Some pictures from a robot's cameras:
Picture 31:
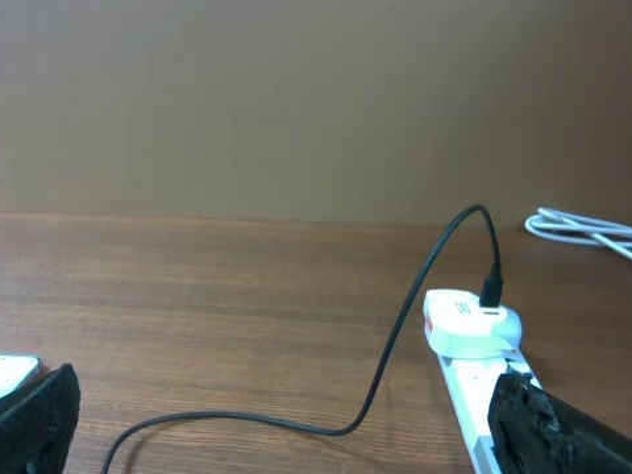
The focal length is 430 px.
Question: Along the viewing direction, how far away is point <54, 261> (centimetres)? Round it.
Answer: 51 cm

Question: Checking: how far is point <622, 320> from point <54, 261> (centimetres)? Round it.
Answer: 64 cm

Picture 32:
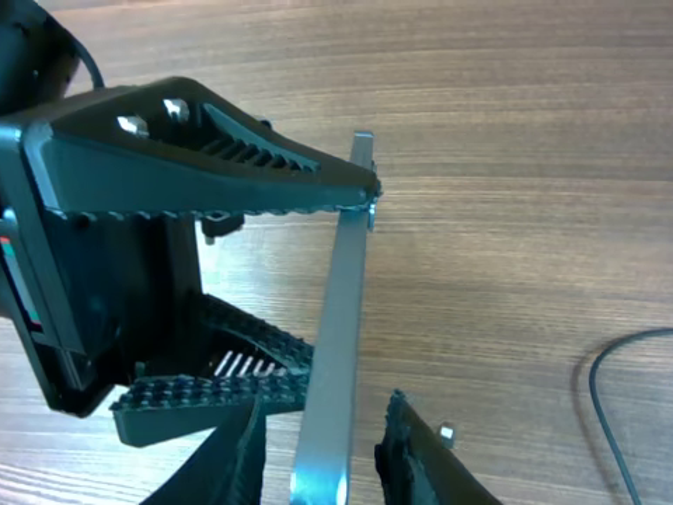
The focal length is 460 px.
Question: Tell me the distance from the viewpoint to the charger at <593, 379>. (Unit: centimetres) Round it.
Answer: 33 cm

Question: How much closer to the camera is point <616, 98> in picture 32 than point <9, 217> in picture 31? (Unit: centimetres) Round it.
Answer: 21 cm

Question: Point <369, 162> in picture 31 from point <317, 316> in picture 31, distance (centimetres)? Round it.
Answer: 26 cm

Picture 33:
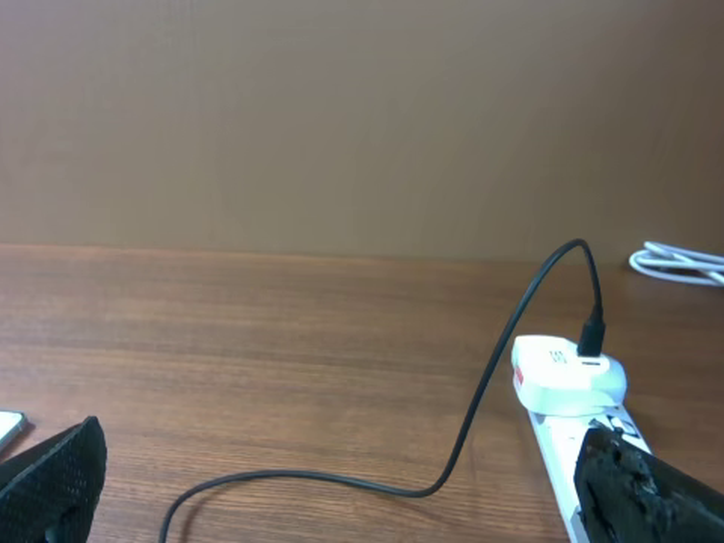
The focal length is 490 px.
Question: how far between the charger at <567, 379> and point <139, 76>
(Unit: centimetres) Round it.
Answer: 54 cm

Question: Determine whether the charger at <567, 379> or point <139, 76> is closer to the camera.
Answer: The charger at <567, 379>

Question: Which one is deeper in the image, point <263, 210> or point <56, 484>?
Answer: Point <263, 210>

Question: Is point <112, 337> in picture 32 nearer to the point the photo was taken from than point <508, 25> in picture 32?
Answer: Yes

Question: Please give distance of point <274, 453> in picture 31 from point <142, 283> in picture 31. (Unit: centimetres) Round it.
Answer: 26 cm

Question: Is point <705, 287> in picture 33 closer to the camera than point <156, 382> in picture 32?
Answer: No

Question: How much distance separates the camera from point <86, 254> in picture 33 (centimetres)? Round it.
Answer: 63 cm

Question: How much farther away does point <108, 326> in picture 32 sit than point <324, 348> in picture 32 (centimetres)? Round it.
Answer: 5 cm

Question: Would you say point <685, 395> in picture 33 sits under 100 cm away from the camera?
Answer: Yes

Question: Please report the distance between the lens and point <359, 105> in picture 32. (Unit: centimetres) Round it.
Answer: 44 cm

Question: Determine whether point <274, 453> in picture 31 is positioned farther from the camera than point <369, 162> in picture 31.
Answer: No

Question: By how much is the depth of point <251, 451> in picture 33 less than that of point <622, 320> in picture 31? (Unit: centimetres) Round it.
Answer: 12 cm

